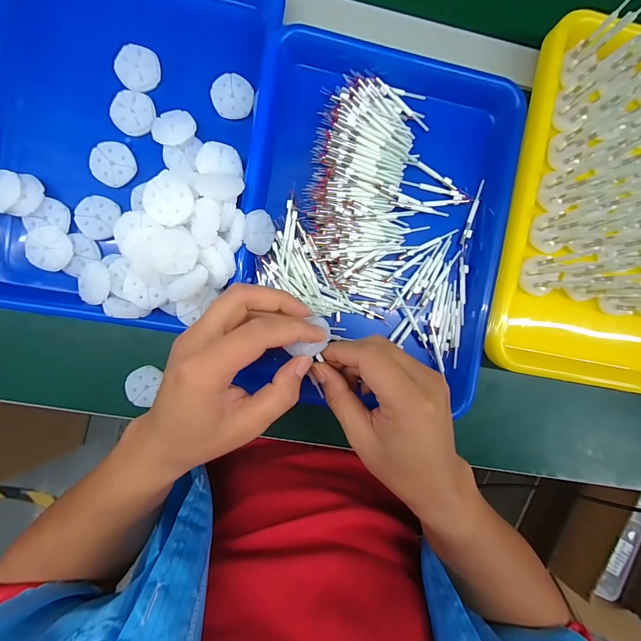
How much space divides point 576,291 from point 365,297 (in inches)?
8.15

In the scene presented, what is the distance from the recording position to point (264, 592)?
27.7 centimetres

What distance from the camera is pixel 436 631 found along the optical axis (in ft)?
0.874

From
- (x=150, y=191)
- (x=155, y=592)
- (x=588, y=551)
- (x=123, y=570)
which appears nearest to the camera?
(x=155, y=592)

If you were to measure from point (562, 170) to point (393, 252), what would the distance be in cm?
17.6

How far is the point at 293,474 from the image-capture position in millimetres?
414

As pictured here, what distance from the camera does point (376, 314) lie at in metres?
0.340

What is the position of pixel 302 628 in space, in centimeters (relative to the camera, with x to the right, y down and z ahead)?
(-1.3, 22.8, 25.3)

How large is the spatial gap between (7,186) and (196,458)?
28.3 cm

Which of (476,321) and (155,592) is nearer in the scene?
(155,592)

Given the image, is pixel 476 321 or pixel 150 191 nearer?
pixel 150 191

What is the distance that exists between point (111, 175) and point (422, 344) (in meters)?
0.336

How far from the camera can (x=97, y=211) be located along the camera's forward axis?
1.016 ft

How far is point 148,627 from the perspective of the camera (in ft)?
0.702

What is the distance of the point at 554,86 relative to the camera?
0.308 m

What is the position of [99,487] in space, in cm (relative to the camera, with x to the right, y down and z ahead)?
(-18.1, 13.6, 27.9)

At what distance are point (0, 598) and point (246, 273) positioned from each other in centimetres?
32.6

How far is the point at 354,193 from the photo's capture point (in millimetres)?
316

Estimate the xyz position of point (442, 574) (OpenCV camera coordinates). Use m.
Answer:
(0.110, 0.228, 0.307)

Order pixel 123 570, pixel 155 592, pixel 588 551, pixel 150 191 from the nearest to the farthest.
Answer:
pixel 155 592
pixel 150 191
pixel 123 570
pixel 588 551

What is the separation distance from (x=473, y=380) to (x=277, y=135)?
300mm

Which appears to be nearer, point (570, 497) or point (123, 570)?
point (123, 570)

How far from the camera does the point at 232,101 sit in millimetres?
317
